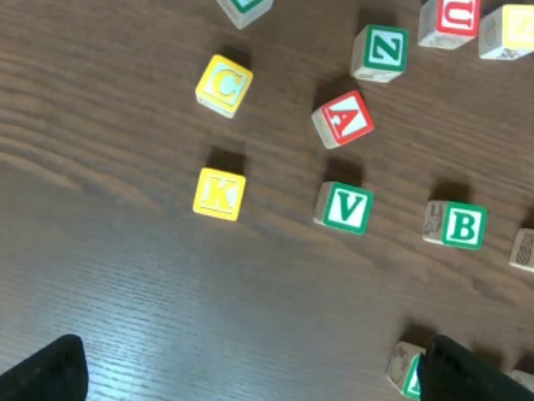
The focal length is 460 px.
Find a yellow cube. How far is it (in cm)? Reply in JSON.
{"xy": [225, 80], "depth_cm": 30.3}
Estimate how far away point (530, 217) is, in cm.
35.4
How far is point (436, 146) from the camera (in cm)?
34.7
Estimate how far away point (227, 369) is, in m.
0.34
